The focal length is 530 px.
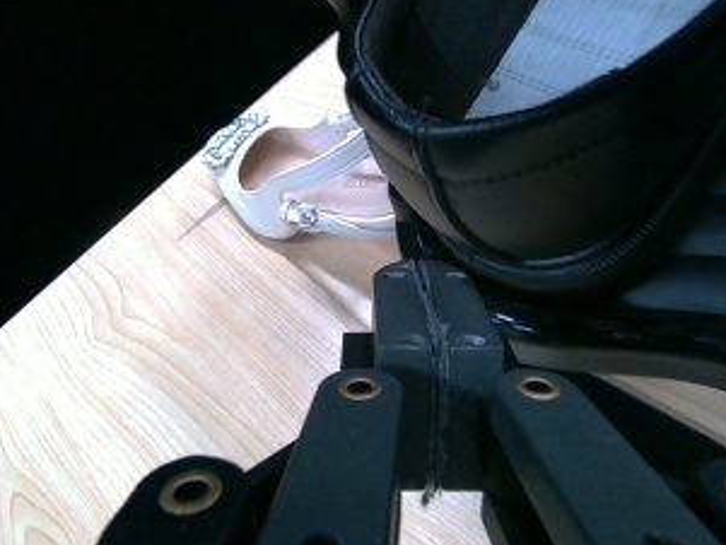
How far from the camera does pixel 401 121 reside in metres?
0.105

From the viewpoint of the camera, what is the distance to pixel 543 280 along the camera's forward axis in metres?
0.140

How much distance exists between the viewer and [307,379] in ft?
0.985

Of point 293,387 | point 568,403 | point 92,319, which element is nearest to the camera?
point 568,403

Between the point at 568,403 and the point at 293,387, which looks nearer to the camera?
the point at 568,403

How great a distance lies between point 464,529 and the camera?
0.232m

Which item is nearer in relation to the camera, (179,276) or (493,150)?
(493,150)

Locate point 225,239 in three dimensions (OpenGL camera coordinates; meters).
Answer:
(-0.101, 0.024, -0.390)

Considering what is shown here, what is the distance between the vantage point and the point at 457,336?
0.085 metres

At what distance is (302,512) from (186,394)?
11.48 inches

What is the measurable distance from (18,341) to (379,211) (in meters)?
0.307

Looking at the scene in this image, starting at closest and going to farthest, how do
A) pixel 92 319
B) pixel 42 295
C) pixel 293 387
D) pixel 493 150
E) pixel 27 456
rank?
1. pixel 493 150
2. pixel 293 387
3. pixel 27 456
4. pixel 92 319
5. pixel 42 295

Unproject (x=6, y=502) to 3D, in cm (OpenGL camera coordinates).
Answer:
(-21.6, -13.9, -31.8)

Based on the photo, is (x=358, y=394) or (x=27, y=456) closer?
(x=358, y=394)

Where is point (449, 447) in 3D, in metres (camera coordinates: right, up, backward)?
(0.014, -0.029, -0.085)

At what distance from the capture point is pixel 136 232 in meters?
0.428

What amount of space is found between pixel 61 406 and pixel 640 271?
0.356 meters

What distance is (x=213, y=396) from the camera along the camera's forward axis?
1.032 feet

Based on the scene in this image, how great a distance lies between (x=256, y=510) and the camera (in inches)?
2.39

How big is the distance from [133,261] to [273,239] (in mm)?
120

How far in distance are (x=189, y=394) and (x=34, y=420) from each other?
0.116 metres

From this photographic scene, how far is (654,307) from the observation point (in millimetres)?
142
